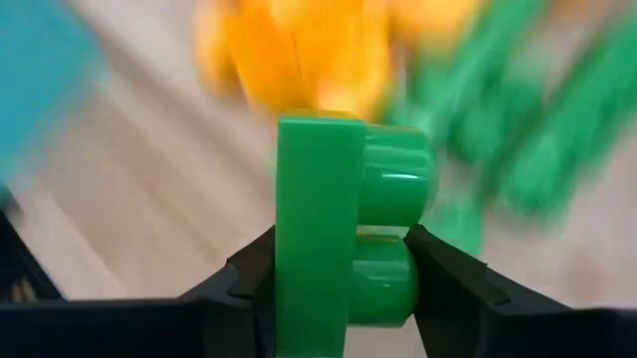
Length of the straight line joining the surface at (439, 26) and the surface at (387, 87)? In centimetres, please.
About 4.6 centimetres.

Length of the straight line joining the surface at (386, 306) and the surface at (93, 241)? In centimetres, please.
About 27.7 centimetres.

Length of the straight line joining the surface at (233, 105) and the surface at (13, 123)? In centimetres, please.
About 23.5 centimetres.

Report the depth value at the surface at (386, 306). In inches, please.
The camera is 3.4 inches from the surface at (386, 306).

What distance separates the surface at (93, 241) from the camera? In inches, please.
Depth: 10.5 inches.

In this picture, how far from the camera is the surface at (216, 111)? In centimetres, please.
Roughly 25.7 centimetres.

